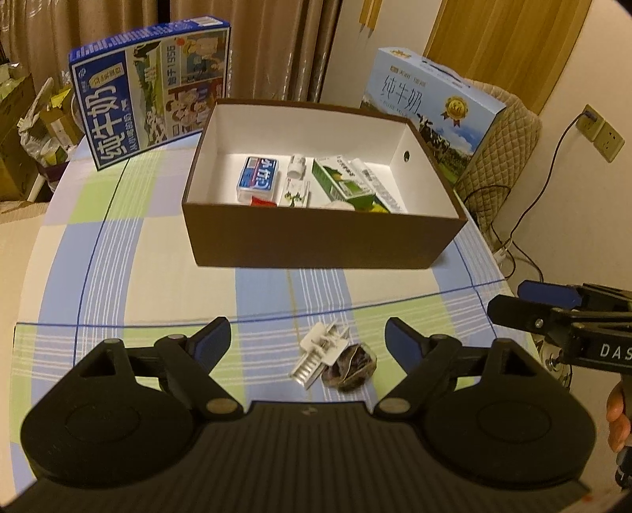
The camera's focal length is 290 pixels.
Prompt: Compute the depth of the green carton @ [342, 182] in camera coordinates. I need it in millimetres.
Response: Approx. 454 millimetres

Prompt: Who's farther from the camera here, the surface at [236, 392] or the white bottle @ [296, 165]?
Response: The white bottle @ [296, 165]

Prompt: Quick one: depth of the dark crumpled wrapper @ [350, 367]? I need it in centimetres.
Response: Approx. 27.8 centimetres

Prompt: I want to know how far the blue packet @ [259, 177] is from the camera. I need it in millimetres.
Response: Approx. 439 millimetres

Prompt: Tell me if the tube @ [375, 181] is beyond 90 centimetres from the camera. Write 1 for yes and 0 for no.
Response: 0

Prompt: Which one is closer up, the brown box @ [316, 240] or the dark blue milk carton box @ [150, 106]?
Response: The brown box

